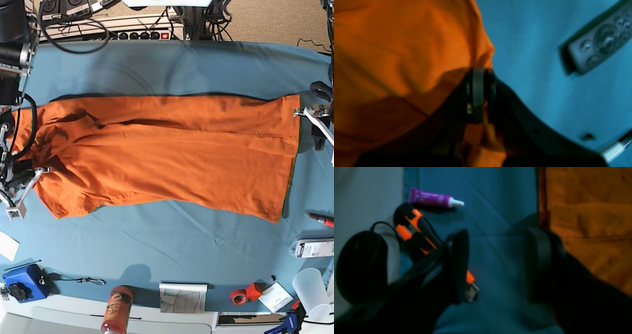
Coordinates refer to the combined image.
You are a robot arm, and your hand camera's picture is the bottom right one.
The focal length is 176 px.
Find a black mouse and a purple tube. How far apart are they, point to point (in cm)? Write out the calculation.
Black mouse: at (360, 265), depth ≈ 23.6 cm
Purple tube: at (431, 198), depth ≈ 22.8 cm
Difference in the image plane ≈ 13.3 cm
Depth difference = 23.6 - 22.8 = 0.8 cm
Distance = √(difference in the image plane² + depth difference²) = √(13.3² + 0.8²) = 13.3 cm
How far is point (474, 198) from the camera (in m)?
0.229
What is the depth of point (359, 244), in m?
0.241
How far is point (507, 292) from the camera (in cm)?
21.4
